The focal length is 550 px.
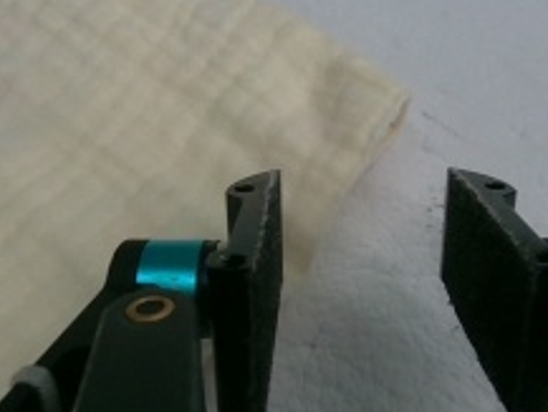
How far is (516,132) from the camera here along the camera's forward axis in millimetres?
143

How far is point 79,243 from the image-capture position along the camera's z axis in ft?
0.401

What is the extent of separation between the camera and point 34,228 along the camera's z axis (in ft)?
0.406

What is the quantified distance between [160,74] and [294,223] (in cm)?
5.9

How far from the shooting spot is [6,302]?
0.115 meters

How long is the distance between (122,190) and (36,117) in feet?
0.106

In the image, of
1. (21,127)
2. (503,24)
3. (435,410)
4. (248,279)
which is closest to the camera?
(248,279)

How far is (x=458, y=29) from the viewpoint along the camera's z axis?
16.3 centimetres

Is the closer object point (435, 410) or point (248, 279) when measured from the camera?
point (248, 279)

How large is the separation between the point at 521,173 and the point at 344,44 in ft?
0.201

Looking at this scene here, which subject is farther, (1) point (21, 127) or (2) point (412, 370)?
(1) point (21, 127)

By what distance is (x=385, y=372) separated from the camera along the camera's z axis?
0.109 m

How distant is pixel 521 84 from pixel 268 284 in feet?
0.361

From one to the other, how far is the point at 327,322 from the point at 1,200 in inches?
3.06

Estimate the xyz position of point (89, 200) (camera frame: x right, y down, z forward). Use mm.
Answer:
(-42, -1, 128)

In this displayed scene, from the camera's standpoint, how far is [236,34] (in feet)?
0.498

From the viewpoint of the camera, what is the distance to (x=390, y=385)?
108 mm

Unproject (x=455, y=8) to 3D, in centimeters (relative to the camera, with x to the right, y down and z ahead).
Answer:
(5.7, -6.2, 16.8)

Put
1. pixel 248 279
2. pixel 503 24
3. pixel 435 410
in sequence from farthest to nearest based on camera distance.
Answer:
pixel 503 24, pixel 435 410, pixel 248 279

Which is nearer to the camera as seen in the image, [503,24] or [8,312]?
[8,312]

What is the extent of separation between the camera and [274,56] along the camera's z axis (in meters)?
0.145

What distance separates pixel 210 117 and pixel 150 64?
25 millimetres

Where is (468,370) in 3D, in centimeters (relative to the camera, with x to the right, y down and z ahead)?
(4.0, 3.3, 11.0)
